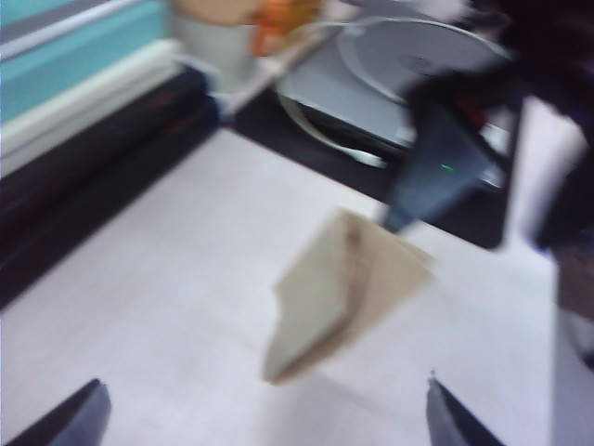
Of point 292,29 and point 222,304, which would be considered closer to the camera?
point 222,304

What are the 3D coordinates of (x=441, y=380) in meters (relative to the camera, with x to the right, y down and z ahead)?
(0.085, 0.097, 0.263)

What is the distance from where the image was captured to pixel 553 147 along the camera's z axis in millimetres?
476

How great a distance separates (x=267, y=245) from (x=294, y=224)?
31 mm

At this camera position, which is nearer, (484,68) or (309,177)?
(484,68)

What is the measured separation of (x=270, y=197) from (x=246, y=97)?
137 mm

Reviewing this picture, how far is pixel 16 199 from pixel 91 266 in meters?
0.058

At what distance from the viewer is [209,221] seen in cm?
31.0

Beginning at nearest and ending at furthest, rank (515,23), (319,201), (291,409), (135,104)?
(515,23)
(291,409)
(135,104)
(319,201)

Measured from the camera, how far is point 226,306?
0.878 feet

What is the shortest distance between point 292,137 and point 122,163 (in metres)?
0.155

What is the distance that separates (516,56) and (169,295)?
22.6cm

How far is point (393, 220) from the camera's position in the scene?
0.587 feet

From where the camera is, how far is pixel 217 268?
285 millimetres

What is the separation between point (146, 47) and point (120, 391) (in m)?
0.236

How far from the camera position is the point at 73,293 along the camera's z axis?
25.4 centimetres

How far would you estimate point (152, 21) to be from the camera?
31.0cm

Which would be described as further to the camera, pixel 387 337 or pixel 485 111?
pixel 387 337

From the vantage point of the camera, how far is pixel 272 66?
1.530 ft

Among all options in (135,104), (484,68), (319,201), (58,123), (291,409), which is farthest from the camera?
(319,201)

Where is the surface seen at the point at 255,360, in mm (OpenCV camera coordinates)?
(-29, 80, 248)

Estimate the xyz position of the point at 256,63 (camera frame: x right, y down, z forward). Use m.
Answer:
(-0.047, -0.157, 0.413)

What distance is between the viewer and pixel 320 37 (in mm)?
510
